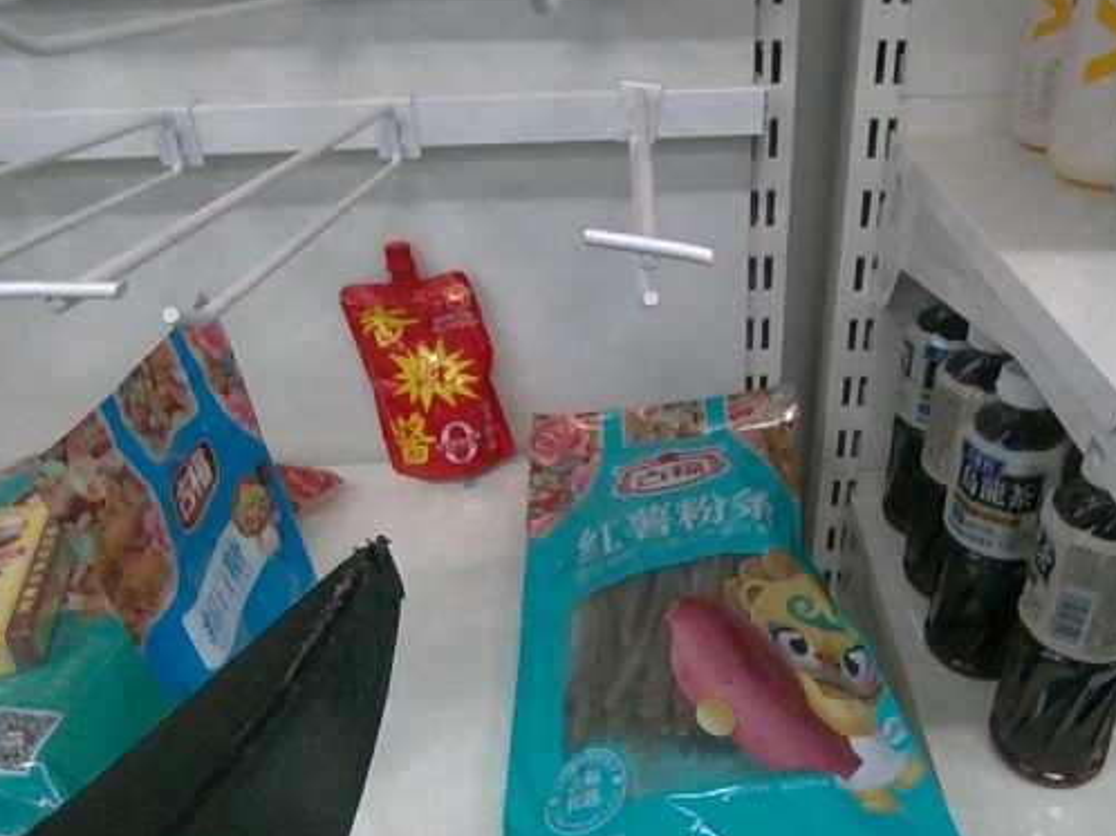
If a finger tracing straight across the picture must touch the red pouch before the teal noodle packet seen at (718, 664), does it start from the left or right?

left

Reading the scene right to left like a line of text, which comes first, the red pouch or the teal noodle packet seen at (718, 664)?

the teal noodle packet

